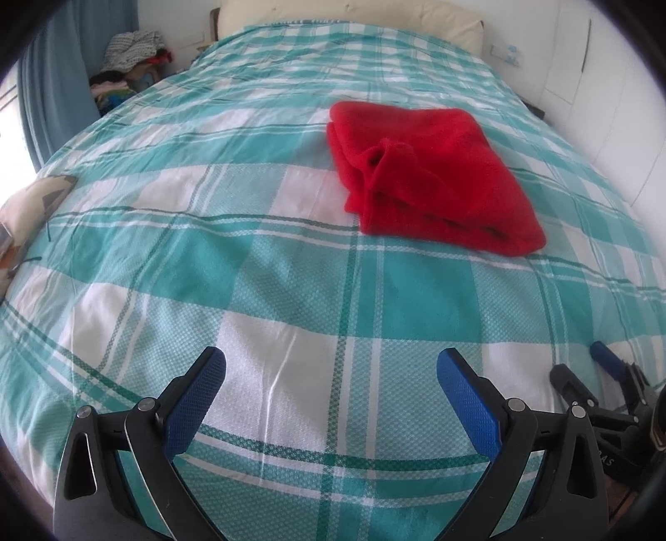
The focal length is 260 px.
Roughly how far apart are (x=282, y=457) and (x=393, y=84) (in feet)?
2.651

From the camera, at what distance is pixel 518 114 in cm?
51.6

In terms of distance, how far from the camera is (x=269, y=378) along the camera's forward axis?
0.133 meters

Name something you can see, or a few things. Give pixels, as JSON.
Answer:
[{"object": "red fleece garment", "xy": [433, 175]}, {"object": "patterned cushion", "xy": [29, 204]}]

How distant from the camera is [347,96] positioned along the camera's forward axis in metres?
0.396

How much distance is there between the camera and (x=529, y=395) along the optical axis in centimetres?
12.1

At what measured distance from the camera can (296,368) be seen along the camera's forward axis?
138 mm

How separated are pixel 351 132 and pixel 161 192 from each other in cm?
22.1

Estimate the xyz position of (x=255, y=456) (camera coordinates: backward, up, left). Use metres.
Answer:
(-0.108, -0.095, 0.039)

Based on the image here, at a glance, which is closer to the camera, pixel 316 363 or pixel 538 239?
pixel 316 363

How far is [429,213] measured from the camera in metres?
0.201

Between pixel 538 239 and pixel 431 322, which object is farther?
pixel 538 239

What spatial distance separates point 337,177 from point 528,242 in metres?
0.206

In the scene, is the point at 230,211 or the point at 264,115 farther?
the point at 264,115

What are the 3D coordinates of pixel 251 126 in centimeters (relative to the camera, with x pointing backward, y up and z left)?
(-30.6, 21.1, 11.1)

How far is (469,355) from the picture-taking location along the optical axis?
14.5cm

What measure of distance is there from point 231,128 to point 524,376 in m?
0.435

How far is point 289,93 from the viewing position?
0.412 m
